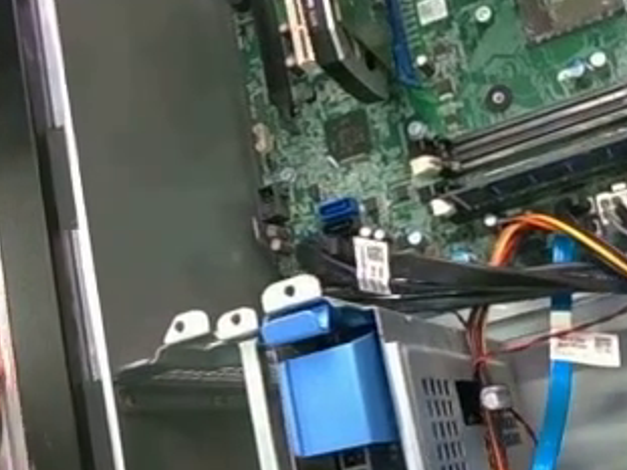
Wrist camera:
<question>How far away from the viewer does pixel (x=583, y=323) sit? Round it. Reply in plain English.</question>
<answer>Pixel (x=583, y=323) has a depth from the camera of 28 cm.</answer>
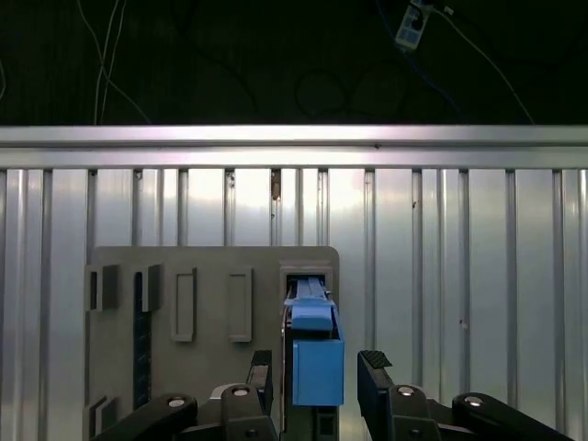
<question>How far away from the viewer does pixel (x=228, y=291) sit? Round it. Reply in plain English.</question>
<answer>Pixel (x=228, y=291) has a depth from the camera of 30 cm.</answer>
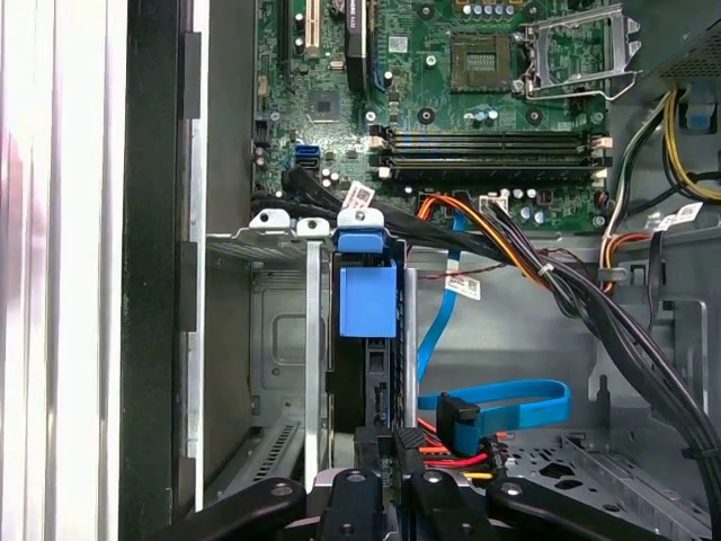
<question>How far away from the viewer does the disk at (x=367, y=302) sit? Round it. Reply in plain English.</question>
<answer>The disk at (x=367, y=302) has a depth from the camera of 17 cm.</answer>
